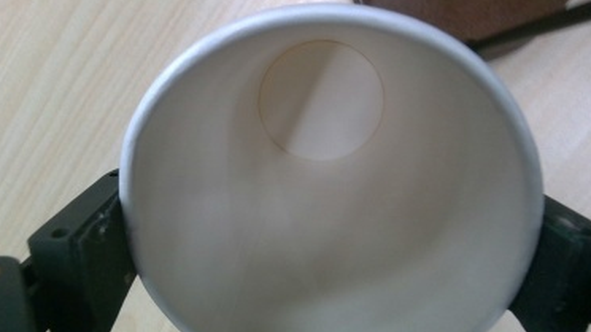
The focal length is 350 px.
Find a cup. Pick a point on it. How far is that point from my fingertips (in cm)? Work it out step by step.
Where the fingertips would meet: at (296, 178), depth: about 11.4 cm
Cup: at (326, 204), depth: about 12.9 cm
Ahead = object depth - fingertip depth = 12.9 - 11.4 = 1.5 cm
Right of the fingertips: about 1.3 cm
Down from the fingertips: about 1.1 cm
Distance = sqrt(ahead^2 + right^2 + down^2) = sqrt(1.5^2 + 1.3^2 + 1.1^2) = 2.3 cm
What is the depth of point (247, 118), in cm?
13.8
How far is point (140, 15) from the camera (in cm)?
19.5
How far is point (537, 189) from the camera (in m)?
0.061
